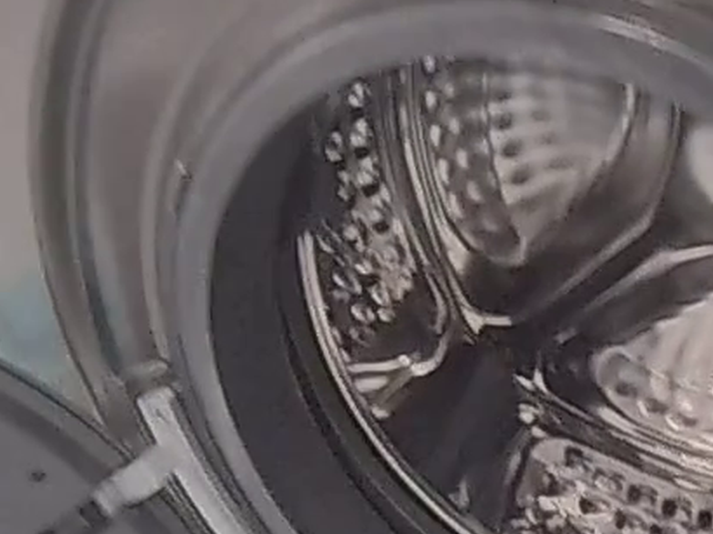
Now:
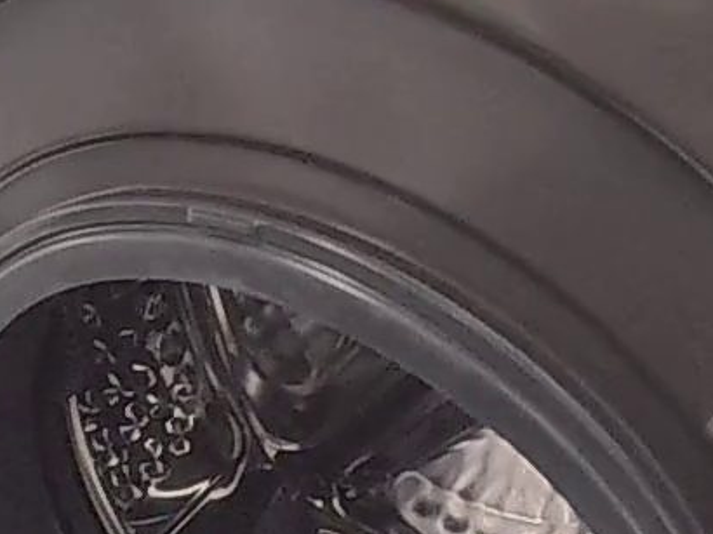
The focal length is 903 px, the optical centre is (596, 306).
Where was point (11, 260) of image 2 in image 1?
[293, 48]
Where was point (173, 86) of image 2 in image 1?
out of view
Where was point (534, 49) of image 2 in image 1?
out of view
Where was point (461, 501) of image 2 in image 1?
[663, 383]
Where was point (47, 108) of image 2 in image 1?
out of view
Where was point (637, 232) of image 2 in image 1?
out of view
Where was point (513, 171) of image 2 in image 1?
out of view
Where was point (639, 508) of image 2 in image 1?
out of view
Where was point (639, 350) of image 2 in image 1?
out of view
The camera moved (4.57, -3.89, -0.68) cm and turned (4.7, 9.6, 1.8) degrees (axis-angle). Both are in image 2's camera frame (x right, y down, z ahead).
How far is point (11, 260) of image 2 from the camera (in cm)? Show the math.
In image 1: (293, 48)
Lens distortion: too large to triangulate
Depth ≈ 25.0 cm
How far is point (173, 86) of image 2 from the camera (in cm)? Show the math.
In image 1: out of view, so can't triangulate
Depth ≈ 21.6 cm
